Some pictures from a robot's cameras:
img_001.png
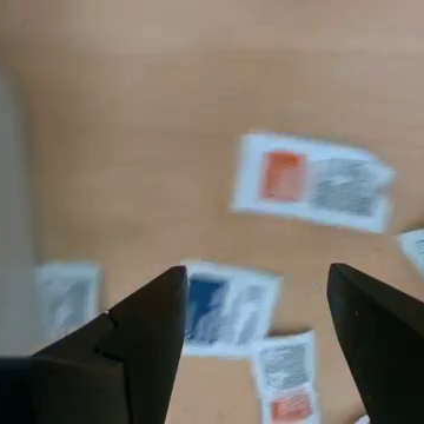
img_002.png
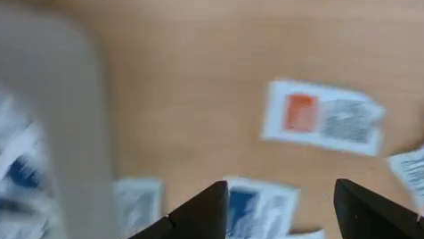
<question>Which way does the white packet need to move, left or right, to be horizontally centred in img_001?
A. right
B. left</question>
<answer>B.</answer>
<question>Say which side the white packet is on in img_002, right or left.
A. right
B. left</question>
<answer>A.</answer>
